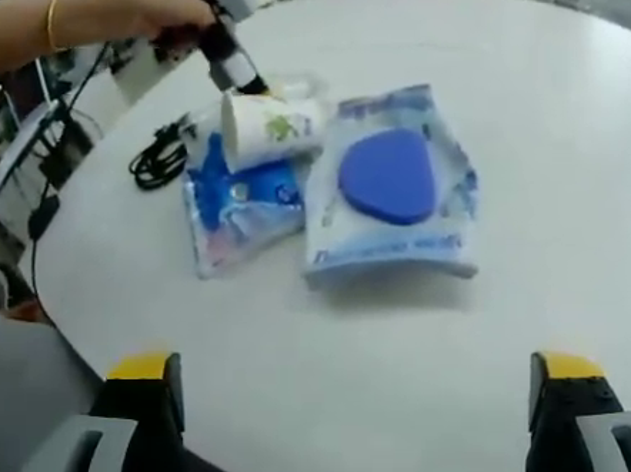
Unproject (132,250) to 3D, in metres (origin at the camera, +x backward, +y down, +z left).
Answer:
(-0.282, 0.017, 0.198)

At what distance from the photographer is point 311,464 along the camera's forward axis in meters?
0.139

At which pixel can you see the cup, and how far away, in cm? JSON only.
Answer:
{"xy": [269, 126], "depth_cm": 22.9}

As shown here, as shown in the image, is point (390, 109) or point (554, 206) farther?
point (390, 109)

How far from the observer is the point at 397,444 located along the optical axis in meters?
0.134

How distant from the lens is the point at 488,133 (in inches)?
9.70

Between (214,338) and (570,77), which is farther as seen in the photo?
(570,77)

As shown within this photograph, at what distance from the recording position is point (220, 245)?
223mm

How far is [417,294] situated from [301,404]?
0.328 feet

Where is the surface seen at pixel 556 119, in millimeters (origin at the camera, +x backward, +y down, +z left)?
(-236, -130, -261)

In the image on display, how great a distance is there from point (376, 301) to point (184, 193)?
22.8 cm

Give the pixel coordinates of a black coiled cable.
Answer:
(162, 156)

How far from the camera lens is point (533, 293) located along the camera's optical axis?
6.19 inches

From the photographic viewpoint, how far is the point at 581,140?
21.1 centimetres

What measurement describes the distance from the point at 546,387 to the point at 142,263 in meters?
0.316

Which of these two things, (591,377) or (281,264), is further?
(281,264)

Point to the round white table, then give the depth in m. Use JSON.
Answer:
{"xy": [604, 146], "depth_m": 0.198}

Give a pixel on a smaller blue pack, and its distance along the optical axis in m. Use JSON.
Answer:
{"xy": [240, 210], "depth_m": 0.210}

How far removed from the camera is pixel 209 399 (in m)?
0.176

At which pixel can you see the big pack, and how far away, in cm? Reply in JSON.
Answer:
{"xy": [390, 181], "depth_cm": 21.8}

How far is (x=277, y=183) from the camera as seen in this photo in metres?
0.243

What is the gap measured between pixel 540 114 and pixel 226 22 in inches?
13.15
